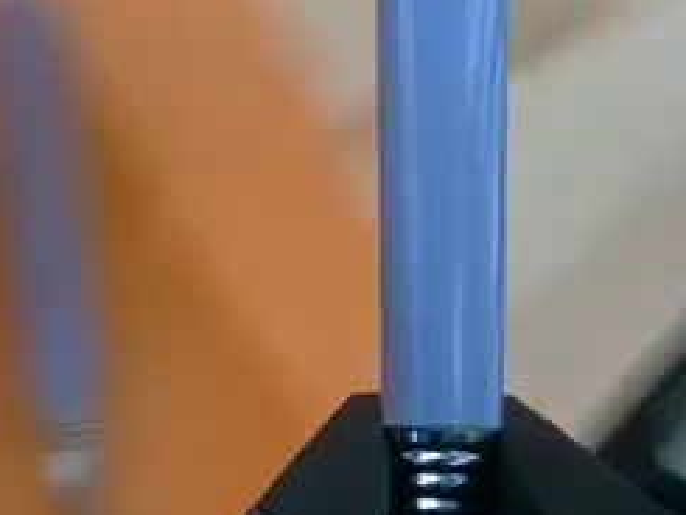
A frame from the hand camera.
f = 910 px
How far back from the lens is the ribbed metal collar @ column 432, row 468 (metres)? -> 0.087 m
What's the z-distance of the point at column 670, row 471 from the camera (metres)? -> 0.302 m
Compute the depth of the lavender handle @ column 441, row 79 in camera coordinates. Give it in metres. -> 0.087 m
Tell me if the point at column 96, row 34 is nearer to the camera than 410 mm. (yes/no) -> yes
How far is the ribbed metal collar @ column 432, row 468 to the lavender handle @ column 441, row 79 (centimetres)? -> 3.7 cm
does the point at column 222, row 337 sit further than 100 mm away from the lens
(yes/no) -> yes
